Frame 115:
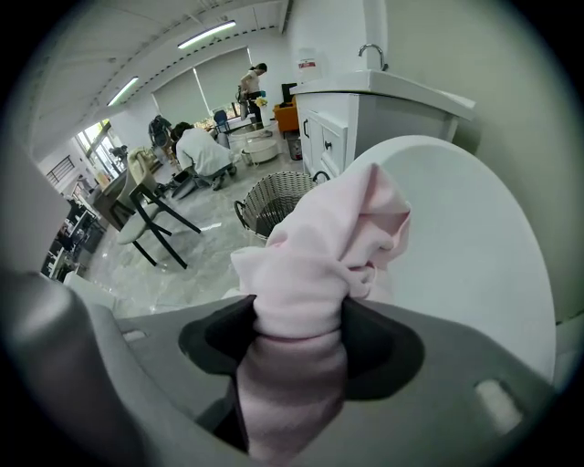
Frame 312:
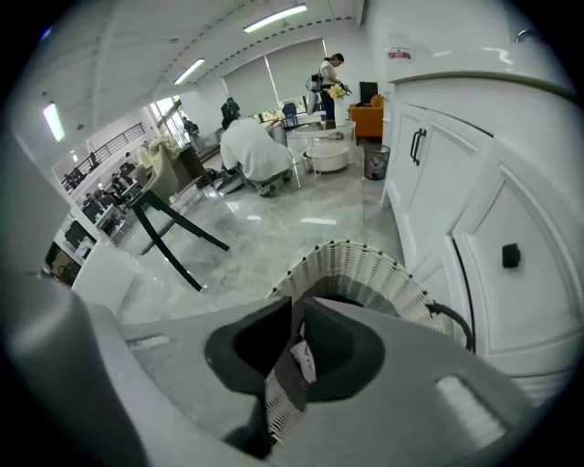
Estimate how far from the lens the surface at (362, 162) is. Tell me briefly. I'd estimate 1455 millimeters.
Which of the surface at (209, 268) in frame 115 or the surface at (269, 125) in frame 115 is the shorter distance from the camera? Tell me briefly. The surface at (209, 268) in frame 115 is nearer.
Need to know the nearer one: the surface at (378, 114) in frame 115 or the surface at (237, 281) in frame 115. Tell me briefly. The surface at (378, 114) in frame 115 is the nearer one.
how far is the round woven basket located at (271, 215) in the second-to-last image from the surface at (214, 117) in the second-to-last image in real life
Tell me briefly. Around 5164 millimeters.
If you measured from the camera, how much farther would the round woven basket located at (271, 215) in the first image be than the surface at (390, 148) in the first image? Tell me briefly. Just about 659 millimeters.
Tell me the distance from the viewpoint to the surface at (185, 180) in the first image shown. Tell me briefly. Around 1732 millimeters.
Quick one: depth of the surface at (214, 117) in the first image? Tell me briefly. Around 3443 millimeters.
